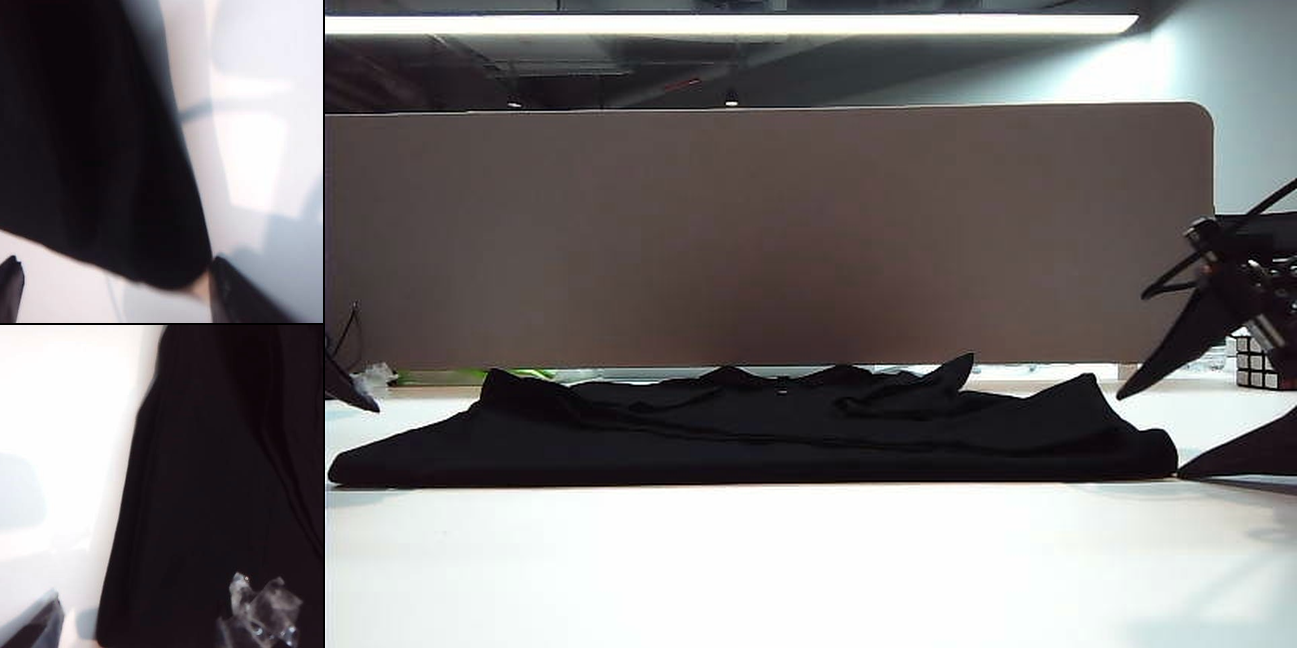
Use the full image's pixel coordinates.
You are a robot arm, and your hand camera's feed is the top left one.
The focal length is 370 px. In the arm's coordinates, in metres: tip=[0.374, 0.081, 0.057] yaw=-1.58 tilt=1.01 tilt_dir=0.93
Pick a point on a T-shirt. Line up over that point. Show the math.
T-shirt: pixel (163, 253)
Where the gripper would land: (199, 247)
Offset right in the picture ~ -0.013 m
Offset up in the picture ~ -0.004 m
Picture right, in the arm's axes = (cos(yaw), sin(yaw)) = (cos(-1.58), sin(-1.58)) = (-0.009, -1.000)
Picture up, in the arm's axes = (-sin(yaw), cos(yaw)) = (1.000, -0.009)
Move = offset right * picture right + offset up * picture up = -0.013 * (-0.009, -1.000) + (-0.004) * (1.000, -0.009) = (-0.004, 0.013) m
New position = tip + move = (0.374, 0.081) + (-0.004, 0.013) = (0.370, 0.094) m
Length of the move = sqrt((-0.004)**2 + 0.013**2) = 0.014 m
Already lined up (within 0.02 m)? 0.014 < 0.02, so yes
